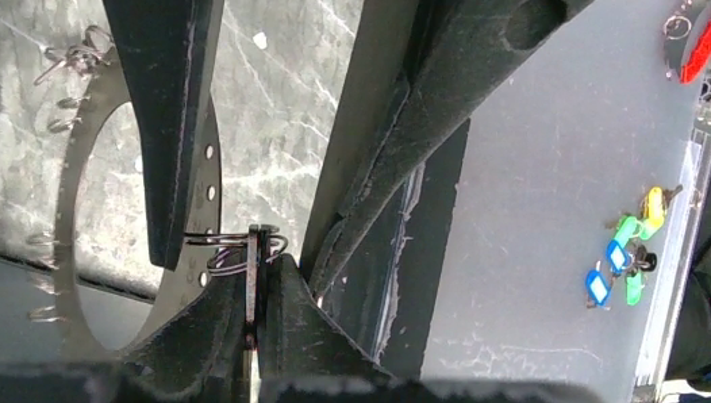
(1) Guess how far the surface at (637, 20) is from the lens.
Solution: About 61.5 centimetres
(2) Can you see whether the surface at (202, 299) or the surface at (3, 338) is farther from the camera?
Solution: The surface at (3, 338)
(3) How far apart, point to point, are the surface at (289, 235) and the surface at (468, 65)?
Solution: About 31.4 centimetres
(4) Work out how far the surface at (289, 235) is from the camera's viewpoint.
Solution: About 39.5 centimetres
